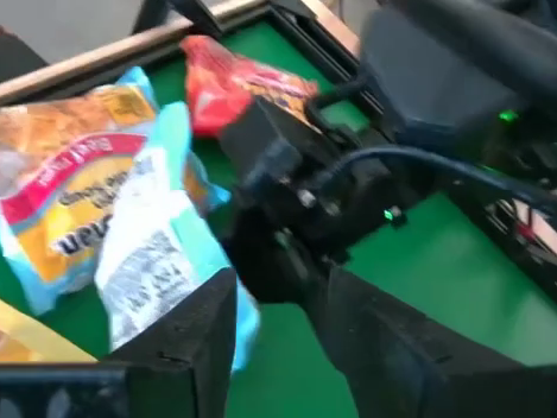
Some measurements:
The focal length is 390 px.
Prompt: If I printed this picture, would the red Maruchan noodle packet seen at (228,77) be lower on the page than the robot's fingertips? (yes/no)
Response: No.

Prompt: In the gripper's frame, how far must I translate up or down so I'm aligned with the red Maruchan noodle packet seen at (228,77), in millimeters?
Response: Move 55 mm up.

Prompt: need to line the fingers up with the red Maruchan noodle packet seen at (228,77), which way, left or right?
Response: Left, that's it.

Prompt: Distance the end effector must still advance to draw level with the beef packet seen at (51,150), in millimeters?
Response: Roughly 134 mm.

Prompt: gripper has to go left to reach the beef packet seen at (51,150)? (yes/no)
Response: Yes

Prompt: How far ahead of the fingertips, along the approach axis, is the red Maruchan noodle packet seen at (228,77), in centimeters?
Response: 27.1 cm in the pointing direction.

